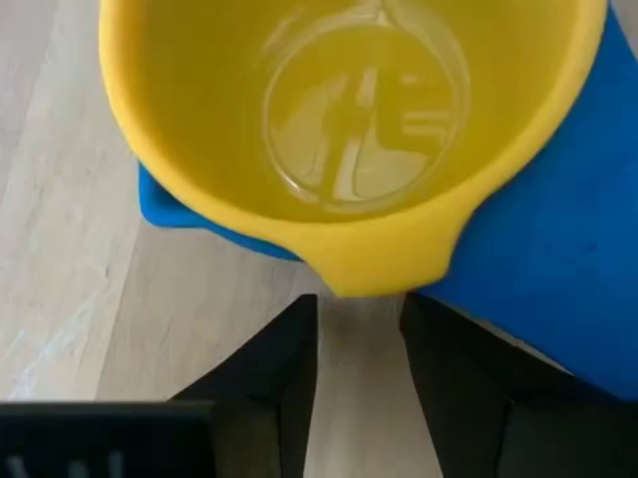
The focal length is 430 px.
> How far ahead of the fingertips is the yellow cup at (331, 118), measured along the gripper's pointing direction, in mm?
8 millimetres
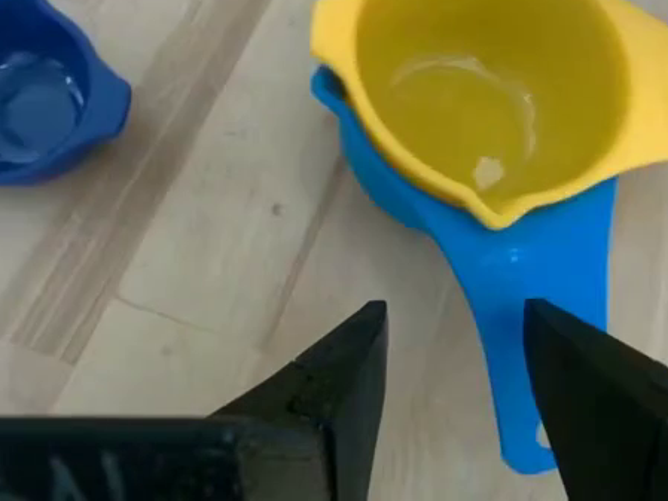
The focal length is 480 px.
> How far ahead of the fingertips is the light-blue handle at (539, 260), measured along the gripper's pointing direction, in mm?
7 millimetres
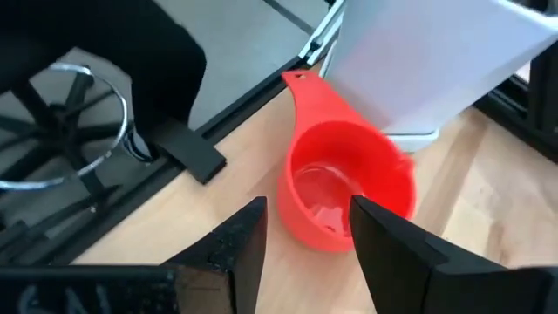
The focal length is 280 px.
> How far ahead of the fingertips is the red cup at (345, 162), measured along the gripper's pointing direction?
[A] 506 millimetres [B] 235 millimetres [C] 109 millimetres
[C] 109 millimetres
